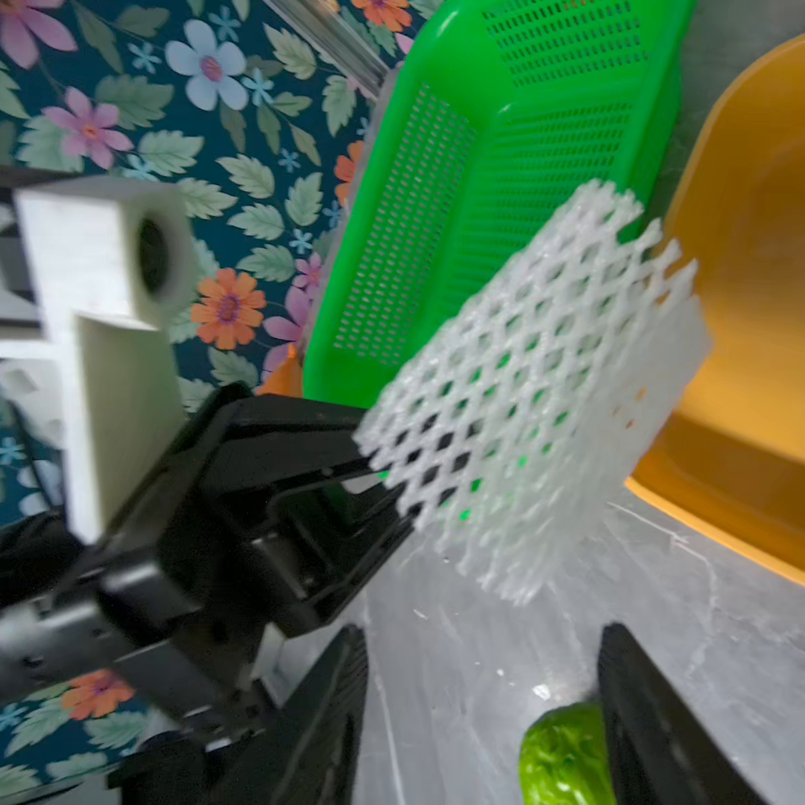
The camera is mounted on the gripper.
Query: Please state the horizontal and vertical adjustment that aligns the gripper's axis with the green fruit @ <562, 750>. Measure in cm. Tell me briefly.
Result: The offset is 4.9 centimetres right and 18.1 centimetres down.
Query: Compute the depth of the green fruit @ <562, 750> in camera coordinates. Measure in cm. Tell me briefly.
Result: Looks like 24.2 centimetres.
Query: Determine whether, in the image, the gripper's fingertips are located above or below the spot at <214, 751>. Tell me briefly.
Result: The gripper's fingertips appear above the spot at <214, 751> in the image.
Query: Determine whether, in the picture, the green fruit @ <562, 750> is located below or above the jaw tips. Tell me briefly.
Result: The green fruit @ <562, 750> appears below the jaw tips in the picture.
